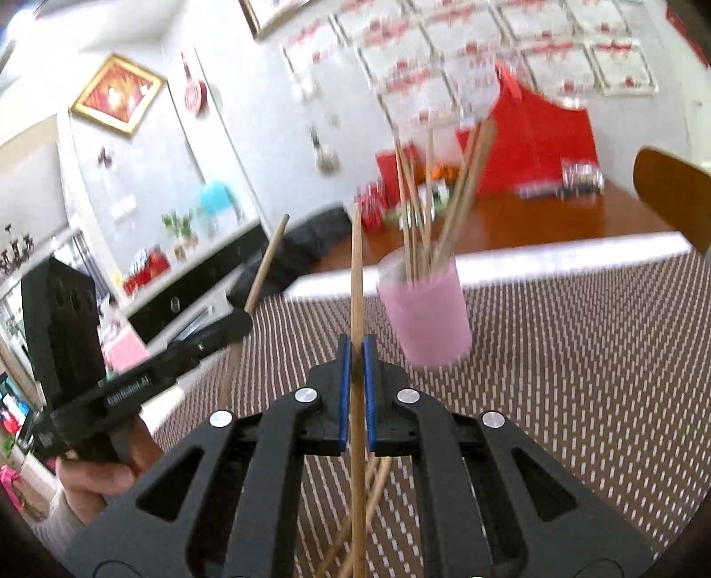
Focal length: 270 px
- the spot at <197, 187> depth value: 1408 mm
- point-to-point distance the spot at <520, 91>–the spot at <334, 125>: 722 mm
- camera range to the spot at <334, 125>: 985 mm
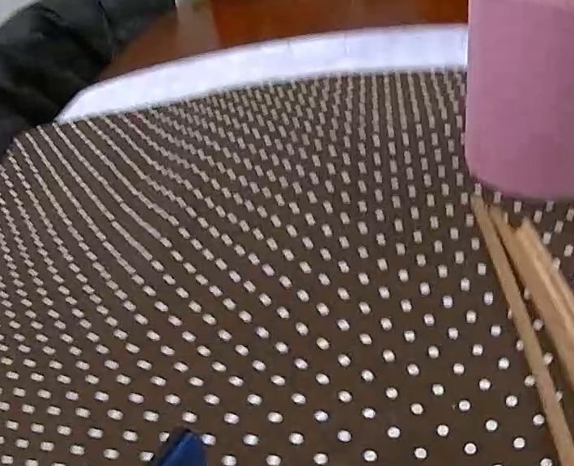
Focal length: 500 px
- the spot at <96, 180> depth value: 330 mm
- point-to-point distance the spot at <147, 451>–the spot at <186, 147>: 209 mm
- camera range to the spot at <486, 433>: 150 mm
